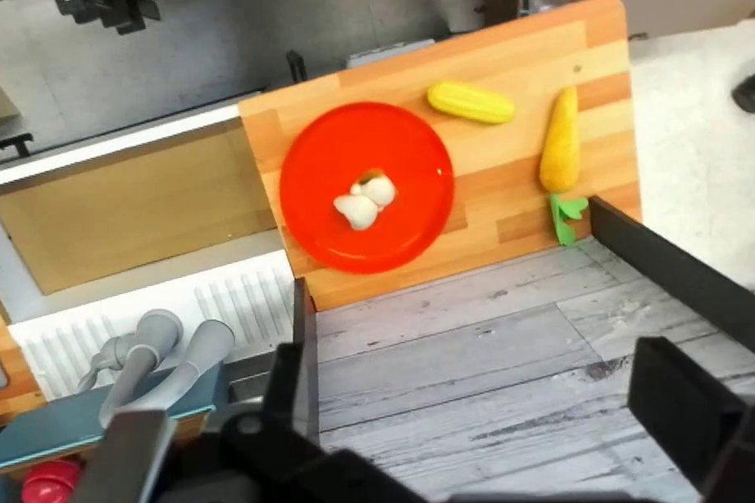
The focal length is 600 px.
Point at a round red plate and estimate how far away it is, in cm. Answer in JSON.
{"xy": [367, 136], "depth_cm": 58.8}
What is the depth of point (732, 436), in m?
0.119
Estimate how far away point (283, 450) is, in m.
0.105
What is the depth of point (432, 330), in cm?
57.4
